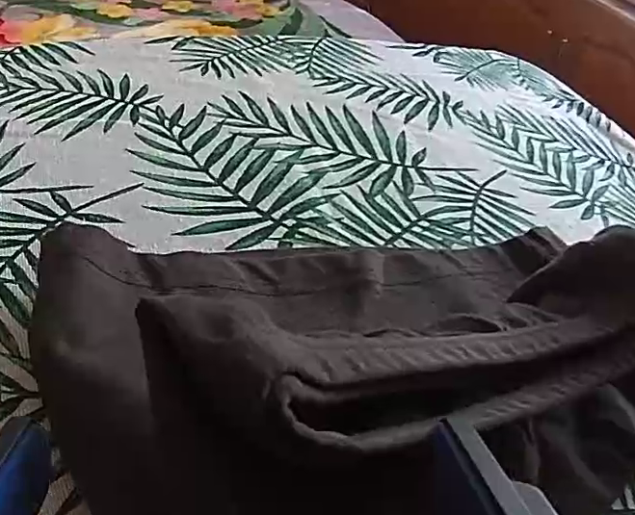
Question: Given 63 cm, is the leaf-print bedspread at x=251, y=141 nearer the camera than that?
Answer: Yes.

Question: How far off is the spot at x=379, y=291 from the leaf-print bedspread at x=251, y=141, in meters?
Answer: ~0.120 m.

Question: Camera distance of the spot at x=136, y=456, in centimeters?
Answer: ~13.3 cm.

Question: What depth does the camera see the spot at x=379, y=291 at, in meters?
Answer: ~0.211 m.

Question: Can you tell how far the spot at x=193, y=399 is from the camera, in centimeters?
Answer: ~13.0 cm.

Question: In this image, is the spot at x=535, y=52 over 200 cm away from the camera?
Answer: No.

